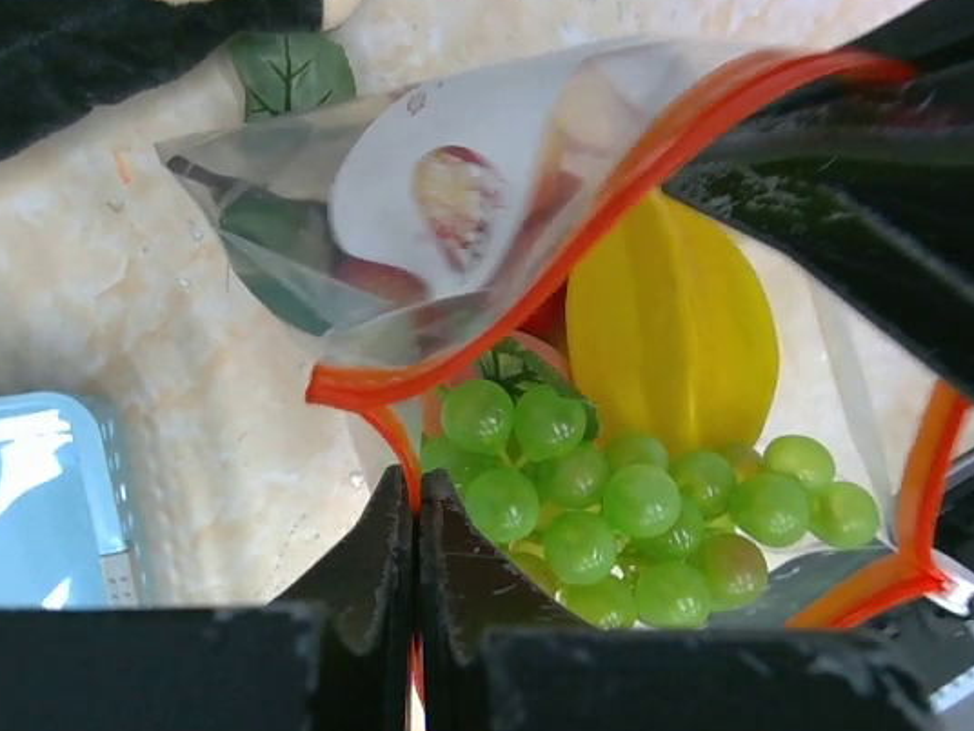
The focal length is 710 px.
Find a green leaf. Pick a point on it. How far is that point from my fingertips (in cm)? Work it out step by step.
Where the fingertips would meet: at (420, 487), depth: about 14.9 cm
Green leaf: at (288, 71), depth: about 33.7 cm
Forward = object depth - fingertip depth = 33.7 - 14.9 = 18.8 cm
Right of the fingertips: about -6.2 cm
Down from the fingertips: about -17.3 cm
Straight-line distance = sqrt(forward^2 + right^2 + down^2) = sqrt(18.8^2 + (-6.2)^2 + (-17.3)^2) = 26.3 cm
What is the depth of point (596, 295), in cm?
18.7
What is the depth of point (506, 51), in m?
0.353
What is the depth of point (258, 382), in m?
0.354
